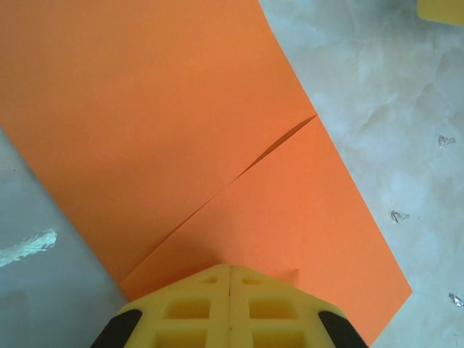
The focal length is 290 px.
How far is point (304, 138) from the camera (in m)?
0.11
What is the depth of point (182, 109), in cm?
9.3
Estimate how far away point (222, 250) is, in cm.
9.5
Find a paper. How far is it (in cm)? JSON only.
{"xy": [146, 122], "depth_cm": 8.8}
